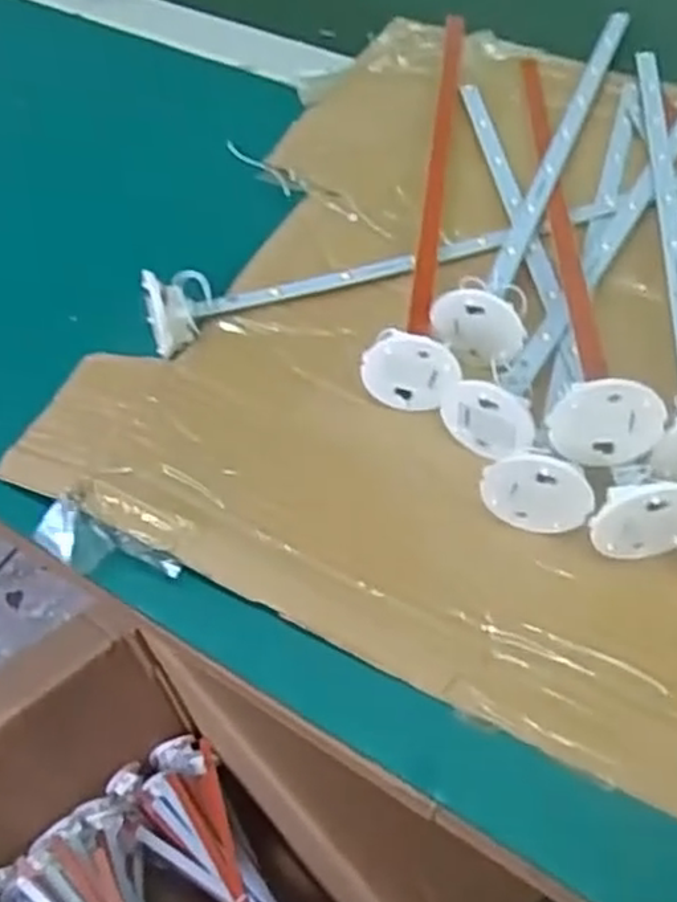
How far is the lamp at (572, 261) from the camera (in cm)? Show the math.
Edge pixels: (528, 57), (608, 465)
Real size ≈ 18.6 cm
Size in the image = √((608 - 528)² + (465 - 57)²) = 416 px
Focal length ≈ 870 px
Depth = focal length × real size / size in the image = 870 × 18.6 / 416 = 38.9 cm
